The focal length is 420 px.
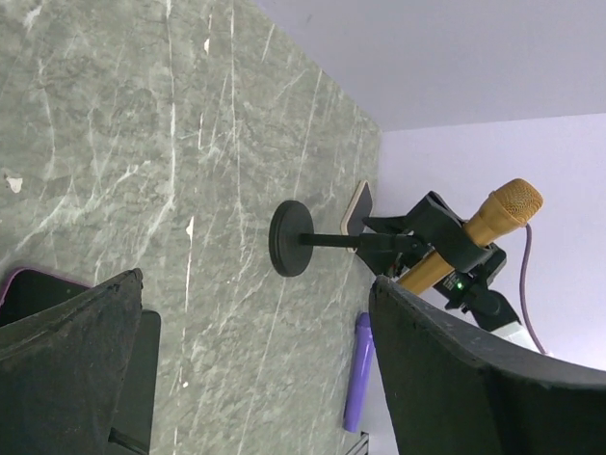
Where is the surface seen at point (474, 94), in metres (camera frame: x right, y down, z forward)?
(0.309, -0.240, 0.778)

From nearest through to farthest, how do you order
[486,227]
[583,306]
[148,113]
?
[148,113], [486,227], [583,306]

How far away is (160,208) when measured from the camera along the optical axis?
38.5 centimetres

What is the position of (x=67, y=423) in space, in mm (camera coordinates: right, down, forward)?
(-54, 45, 91)

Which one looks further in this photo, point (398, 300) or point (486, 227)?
point (486, 227)

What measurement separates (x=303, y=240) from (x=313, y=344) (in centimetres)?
20.3

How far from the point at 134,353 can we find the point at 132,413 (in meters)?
0.054

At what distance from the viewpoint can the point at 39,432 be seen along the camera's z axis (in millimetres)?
79

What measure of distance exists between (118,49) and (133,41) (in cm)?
1.8

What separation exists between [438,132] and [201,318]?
28.60 inches

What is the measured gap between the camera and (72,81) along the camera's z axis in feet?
0.992

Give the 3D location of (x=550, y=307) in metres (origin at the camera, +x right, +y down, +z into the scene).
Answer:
(0.475, 0.156, 0.833)

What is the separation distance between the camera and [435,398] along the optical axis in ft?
0.296

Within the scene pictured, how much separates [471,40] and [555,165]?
388 millimetres

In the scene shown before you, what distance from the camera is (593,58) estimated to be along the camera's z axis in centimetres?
63.7

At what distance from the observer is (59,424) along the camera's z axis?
8.7 centimetres

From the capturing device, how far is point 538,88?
0.739 metres

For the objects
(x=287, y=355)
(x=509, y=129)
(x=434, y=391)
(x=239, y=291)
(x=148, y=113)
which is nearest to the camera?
(x=434, y=391)

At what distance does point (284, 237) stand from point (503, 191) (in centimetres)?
26.6

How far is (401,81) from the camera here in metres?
0.735

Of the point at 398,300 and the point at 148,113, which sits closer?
the point at 398,300

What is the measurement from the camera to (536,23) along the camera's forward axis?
556 mm

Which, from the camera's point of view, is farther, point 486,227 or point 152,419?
point 486,227
